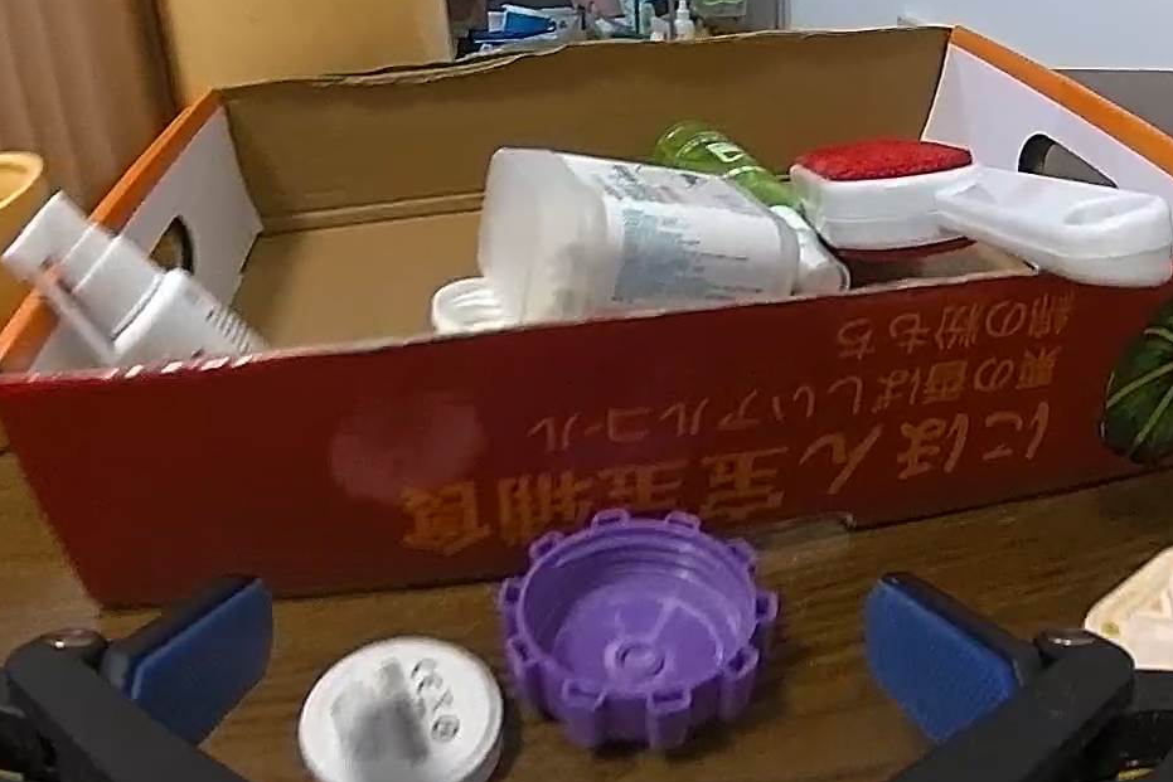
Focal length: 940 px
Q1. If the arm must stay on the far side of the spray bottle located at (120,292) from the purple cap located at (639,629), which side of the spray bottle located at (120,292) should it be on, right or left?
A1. Left.

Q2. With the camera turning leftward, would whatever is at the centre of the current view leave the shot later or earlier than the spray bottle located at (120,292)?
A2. Earlier.

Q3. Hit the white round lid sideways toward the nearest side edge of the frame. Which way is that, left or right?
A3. Left.

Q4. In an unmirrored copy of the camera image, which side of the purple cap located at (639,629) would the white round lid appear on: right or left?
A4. Left.

